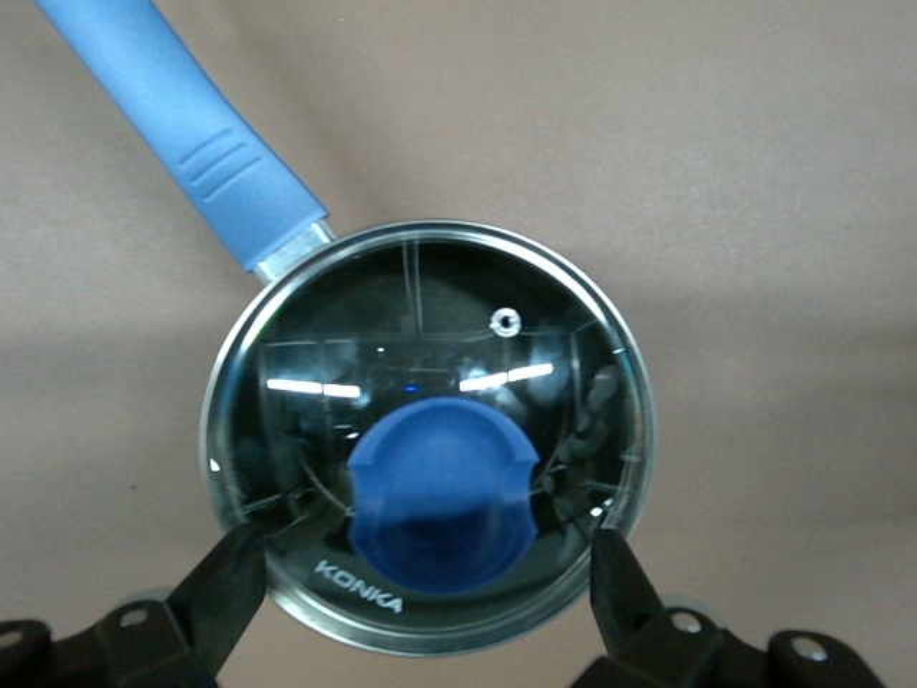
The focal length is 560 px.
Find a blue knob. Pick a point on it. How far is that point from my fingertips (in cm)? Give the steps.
Where the fingertips would meet: at (428, 560), depth: about 16.4 cm
Blue knob: at (444, 495), depth: about 17.0 cm
Forward = object depth - fingertip depth = 17.0 - 16.4 = 0.6 cm
Right of the fingertips: about 0.5 cm
Down from the fingertips: about -1.8 cm
Distance = sqrt(forward^2 + right^2 + down^2) = sqrt(0.6^2 + 0.5^2 + (-1.8)^2) = 2.0 cm
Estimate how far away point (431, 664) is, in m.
0.315
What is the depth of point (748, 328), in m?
0.307
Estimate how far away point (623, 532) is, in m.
0.213
